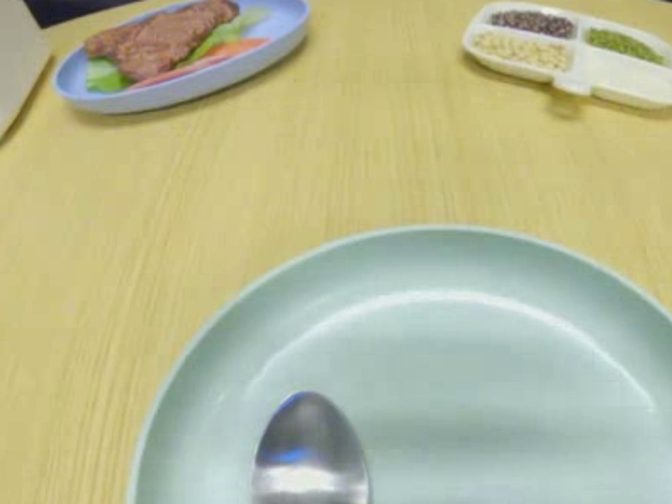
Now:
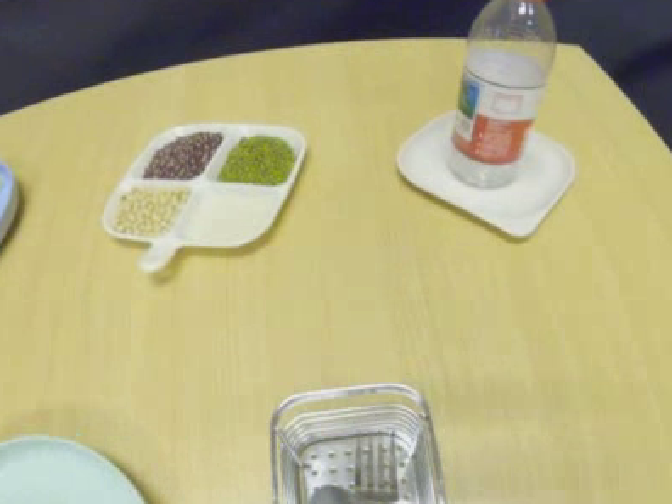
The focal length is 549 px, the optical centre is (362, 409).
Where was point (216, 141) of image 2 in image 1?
[564, 22]
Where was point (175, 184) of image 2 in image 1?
[545, 38]
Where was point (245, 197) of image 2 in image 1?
[635, 68]
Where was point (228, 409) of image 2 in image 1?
out of view
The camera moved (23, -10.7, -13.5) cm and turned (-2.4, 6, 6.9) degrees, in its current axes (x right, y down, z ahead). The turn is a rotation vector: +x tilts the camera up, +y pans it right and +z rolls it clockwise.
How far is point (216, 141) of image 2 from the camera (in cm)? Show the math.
In image 1: (564, 22)
Lens distortion: too large to triangulate
Estimated depth ≈ 44.6 cm
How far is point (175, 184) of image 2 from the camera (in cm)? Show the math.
In image 1: (545, 38)
Lens distortion: too large to triangulate
Estimated depth ≈ 42.2 cm
